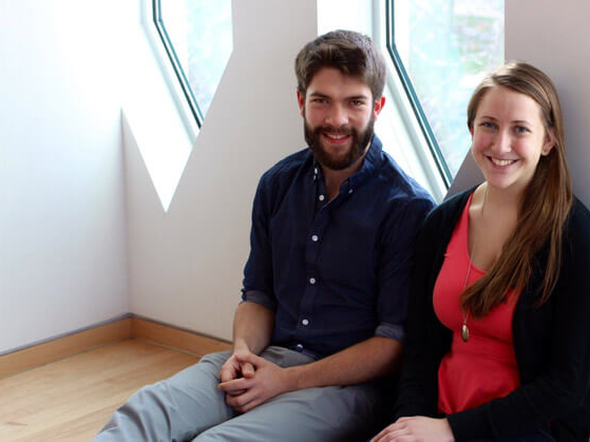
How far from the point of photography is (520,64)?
5.64 feet

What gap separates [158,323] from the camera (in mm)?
3436

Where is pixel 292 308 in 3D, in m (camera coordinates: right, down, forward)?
(-0.01, 0.26, 2.13)

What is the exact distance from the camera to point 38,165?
3.12 m

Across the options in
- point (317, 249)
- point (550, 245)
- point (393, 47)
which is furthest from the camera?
point (393, 47)

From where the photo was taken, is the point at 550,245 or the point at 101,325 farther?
the point at 101,325

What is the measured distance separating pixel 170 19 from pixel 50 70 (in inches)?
25.2

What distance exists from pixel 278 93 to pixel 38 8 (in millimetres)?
1144

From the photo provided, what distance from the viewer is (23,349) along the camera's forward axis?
124 inches

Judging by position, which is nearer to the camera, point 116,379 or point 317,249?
point 317,249

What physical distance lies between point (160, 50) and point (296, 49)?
1093mm

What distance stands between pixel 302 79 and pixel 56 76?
1513mm

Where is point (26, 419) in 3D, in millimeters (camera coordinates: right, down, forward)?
(-991, 734, 2705)

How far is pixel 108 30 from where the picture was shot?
3.36m

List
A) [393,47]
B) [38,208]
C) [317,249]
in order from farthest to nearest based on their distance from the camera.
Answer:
[38,208] > [393,47] > [317,249]

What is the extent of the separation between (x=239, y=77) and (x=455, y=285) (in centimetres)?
145

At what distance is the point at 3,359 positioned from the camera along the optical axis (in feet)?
10.1

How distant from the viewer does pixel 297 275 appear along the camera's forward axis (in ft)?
6.98

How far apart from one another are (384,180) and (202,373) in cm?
74

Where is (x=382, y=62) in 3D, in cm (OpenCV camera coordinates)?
(25, -45, 205)

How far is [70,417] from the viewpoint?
272 centimetres

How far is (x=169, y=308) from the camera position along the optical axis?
3.38 m

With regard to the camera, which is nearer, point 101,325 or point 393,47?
point 393,47
